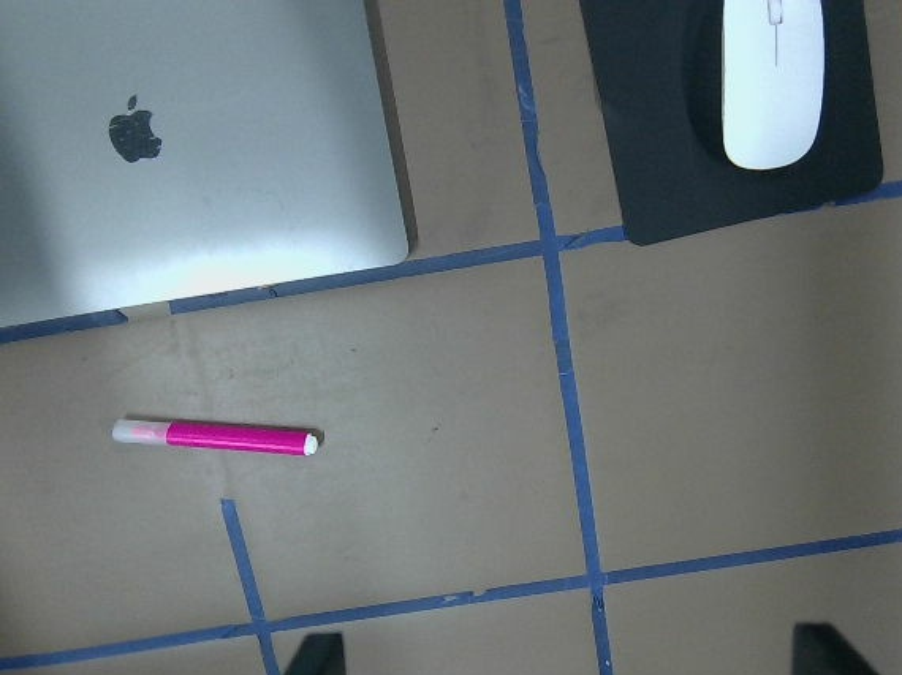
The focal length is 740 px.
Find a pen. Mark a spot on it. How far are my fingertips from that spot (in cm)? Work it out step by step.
Where the fingertips would meet: pixel (563, 644), depth ≈ 16.0 cm
Pen: pixel (216, 435), depth ≈ 49.5 cm
Forward = object depth − fingertip depth = 49.5 − 16.0 = 33.5 cm
Right of the fingertips ≈ -20.9 cm
Down from the fingertips ≈ -2.0 cm
Total distance = √(forward² + right² + down²) = √(33.5² + (-20.9)² + (-2.0)²) = 39.5 cm
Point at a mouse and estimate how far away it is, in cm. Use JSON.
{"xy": [774, 81], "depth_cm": 42.9}
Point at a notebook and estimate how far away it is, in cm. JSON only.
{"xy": [192, 143], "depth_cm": 45.0}
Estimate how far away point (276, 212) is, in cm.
46.0
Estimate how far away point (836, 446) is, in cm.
50.7
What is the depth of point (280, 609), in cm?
53.6
